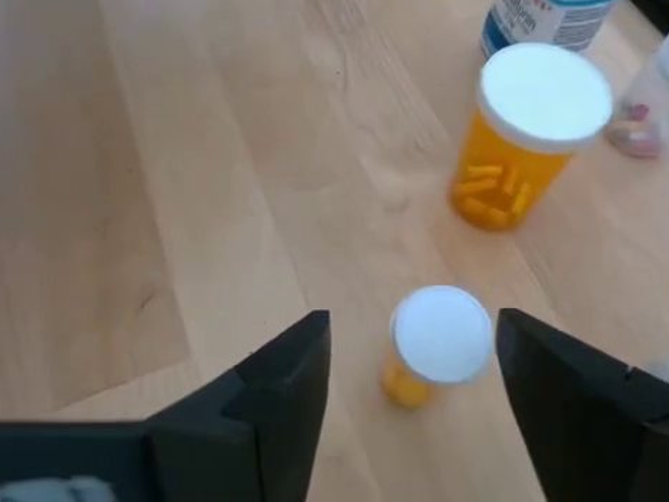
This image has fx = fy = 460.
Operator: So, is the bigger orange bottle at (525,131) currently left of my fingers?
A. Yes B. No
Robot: B. No
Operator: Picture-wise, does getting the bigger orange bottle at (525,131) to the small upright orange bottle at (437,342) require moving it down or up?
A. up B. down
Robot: B. down
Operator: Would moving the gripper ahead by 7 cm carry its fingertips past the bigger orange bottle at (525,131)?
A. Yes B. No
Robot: A. Yes
